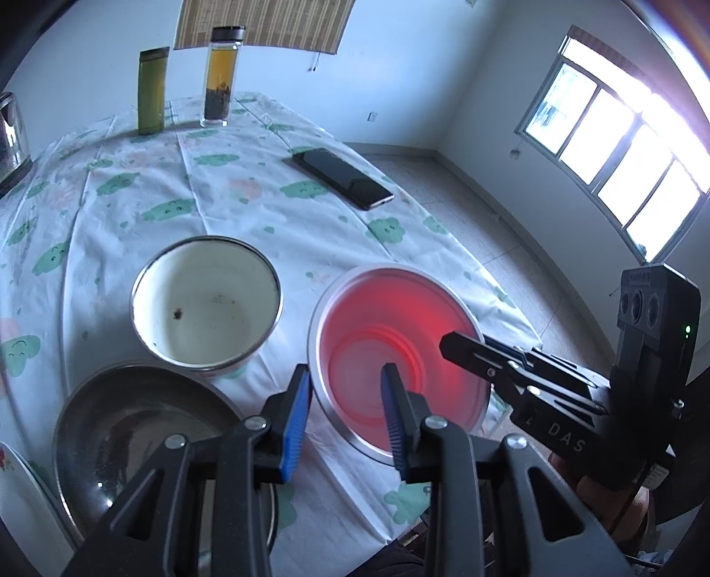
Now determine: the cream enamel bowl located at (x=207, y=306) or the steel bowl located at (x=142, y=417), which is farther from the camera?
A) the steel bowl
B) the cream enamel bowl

B

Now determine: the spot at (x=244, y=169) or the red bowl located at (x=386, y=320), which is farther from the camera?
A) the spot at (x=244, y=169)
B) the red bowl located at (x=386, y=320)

A

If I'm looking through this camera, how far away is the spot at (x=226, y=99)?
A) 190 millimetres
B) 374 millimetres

B

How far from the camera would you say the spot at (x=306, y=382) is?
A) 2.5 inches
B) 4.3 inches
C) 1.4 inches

B

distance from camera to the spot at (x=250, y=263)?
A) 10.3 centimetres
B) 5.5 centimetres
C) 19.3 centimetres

C

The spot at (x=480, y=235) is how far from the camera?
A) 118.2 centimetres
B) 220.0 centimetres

B

